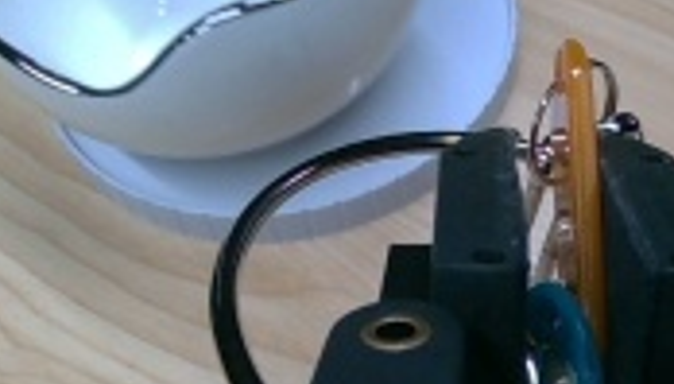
### Tell me the distance between the camera and the spot at pixel (195, 67). Round it. Tell me briefly.
I'd say 21cm.

### How far away does the spot at pixel (9, 13) sit from the point where this was shot? Round it. Tell me briefly.
26cm, roughly.

### Is the spot at pixel (214, 95) or the spot at pixel (517, 67) the nearer one? Tell me briefly.
Going with the spot at pixel (214, 95).

### What's the distance to the spot at pixel (245, 203) from the camera position? Round it. Tell me briefly.
It's about 27cm away.

### Given 60cm, is the spot at pixel (540, 67) nearer the camera than that?
yes

### Work out how far the spot at pixel (199, 126) is from the camera's viewpoint. Round it. Tell me briefly.
Around 23cm.

### Give the 3D distance separating the spot at pixel (9, 13) and the spot at pixel (540, 67). Round it. Tell me briefly.
17cm or so.

